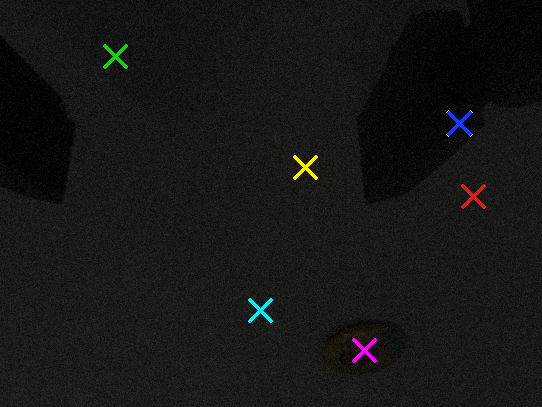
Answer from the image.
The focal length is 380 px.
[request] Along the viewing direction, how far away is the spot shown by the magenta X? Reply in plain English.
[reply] Approximately 20.0 centimetres.
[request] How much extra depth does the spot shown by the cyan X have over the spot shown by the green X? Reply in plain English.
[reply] 7.2 centimetres behind.
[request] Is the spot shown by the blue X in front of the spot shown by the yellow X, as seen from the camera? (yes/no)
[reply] Yes.
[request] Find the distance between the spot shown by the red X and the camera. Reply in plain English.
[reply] That's 15.3 centimetres.
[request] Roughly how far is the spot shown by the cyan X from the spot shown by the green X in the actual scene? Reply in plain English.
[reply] Roughly 13.2 centimetres in a straight line.
